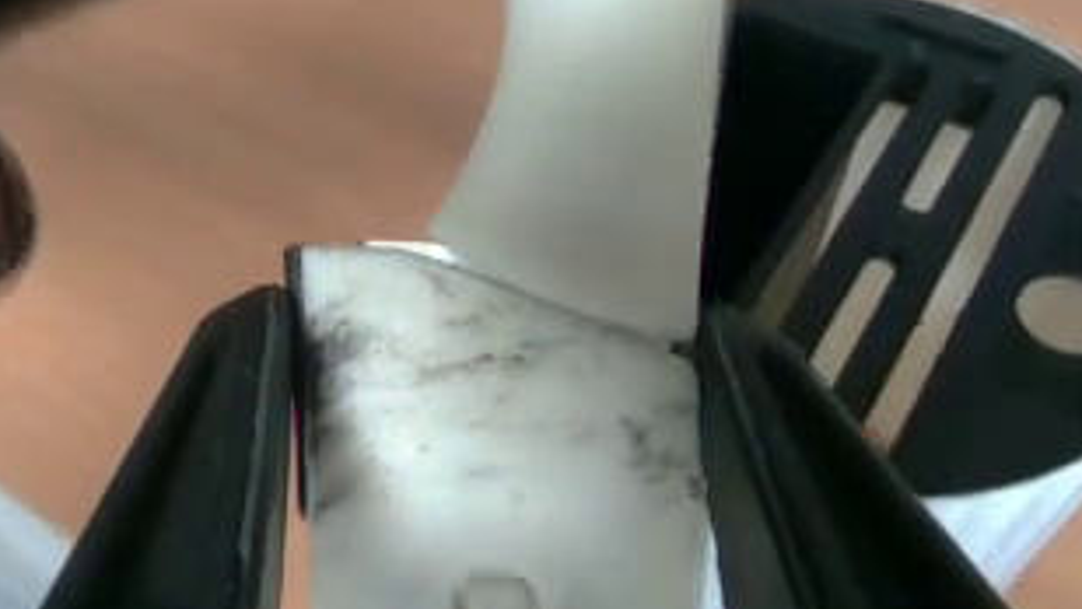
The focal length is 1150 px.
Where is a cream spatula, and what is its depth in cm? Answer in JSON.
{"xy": [502, 439], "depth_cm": 11.9}
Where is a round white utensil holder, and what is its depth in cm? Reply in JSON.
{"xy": [1010, 260], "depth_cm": 22.7}
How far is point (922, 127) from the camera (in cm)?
24.8
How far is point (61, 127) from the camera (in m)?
0.598
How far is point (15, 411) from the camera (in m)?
0.495
